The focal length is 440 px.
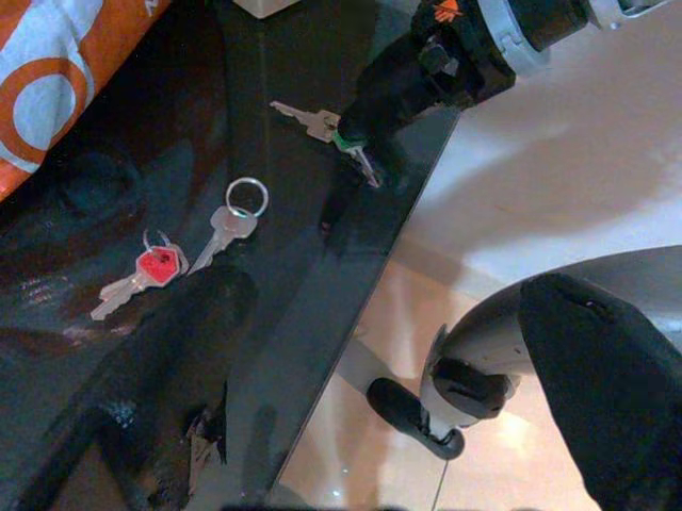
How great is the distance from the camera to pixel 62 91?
0.233 m

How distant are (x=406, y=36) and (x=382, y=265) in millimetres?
121

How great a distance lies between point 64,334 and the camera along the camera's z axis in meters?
0.209

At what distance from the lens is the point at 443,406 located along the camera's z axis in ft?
1.711

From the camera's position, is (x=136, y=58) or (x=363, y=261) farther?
(x=136, y=58)

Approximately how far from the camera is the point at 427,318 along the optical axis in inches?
34.65

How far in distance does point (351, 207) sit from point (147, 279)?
11.9 cm

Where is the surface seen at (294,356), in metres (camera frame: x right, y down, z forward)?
(-0.025, 0.052, 0.222)

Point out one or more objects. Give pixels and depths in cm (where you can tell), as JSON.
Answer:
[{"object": "red tag", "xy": [145, 273], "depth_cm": 22.1}, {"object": "ring", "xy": [232, 213]}]

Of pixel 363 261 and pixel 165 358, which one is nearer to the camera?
pixel 165 358

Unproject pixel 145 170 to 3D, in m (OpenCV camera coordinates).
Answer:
(-0.116, -0.049, 0.253)

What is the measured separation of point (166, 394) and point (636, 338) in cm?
7.6

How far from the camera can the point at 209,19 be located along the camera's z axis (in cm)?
31.5

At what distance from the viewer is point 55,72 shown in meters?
0.226

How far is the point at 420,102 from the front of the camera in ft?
0.739

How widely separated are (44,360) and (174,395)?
181mm

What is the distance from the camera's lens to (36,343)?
20.6 cm

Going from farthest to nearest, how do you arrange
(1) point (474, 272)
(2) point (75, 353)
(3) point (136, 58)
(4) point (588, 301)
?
(1) point (474, 272) > (3) point (136, 58) > (2) point (75, 353) > (4) point (588, 301)
